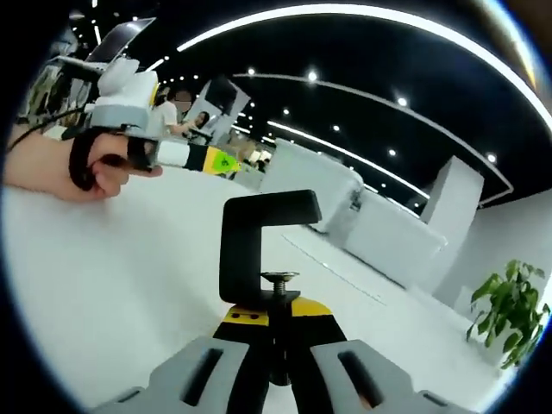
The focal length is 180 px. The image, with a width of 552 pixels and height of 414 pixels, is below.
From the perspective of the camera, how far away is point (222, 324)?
0.226 feet

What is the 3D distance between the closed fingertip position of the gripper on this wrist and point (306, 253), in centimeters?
28.6

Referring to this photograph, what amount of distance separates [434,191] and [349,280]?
127.86 inches

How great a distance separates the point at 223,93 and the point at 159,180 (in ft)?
5.987

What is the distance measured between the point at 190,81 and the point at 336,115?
407.1 centimetres

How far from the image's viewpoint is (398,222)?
0.553m

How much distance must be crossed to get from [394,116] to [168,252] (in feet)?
12.127

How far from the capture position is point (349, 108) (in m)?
3.237

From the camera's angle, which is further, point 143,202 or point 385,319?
point 385,319

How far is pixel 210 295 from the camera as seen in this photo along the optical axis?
143mm

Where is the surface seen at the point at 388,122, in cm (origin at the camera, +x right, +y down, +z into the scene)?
(205.2, -166.9, 288.6)

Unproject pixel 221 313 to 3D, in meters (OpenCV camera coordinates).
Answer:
(-0.054, 0.090, 0.129)

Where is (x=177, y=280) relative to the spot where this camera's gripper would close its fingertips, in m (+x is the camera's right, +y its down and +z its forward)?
(-0.107, 0.010, 0.005)

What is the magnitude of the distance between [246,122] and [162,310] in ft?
17.504

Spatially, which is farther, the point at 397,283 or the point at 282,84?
the point at 282,84

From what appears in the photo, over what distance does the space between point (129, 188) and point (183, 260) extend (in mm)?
168

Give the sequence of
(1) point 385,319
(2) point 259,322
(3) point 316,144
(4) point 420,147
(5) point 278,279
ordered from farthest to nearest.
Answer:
(3) point 316,144, (4) point 420,147, (1) point 385,319, (5) point 278,279, (2) point 259,322

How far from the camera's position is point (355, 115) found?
3340mm

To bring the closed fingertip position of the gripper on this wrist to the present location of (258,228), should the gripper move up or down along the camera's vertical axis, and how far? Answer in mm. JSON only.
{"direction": "up", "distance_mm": 42}

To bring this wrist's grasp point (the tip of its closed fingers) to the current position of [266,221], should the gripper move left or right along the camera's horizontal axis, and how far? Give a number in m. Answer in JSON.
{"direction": "left", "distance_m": 0.022}

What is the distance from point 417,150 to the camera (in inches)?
115.50

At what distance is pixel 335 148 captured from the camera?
15.732ft

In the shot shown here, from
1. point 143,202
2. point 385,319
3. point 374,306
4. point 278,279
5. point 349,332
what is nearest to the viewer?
point 278,279

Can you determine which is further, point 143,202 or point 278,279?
point 143,202

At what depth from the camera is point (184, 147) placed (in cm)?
14.3

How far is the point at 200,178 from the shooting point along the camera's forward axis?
0.537m

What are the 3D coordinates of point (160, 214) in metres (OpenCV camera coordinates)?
(-0.174, 0.010, 0.214)
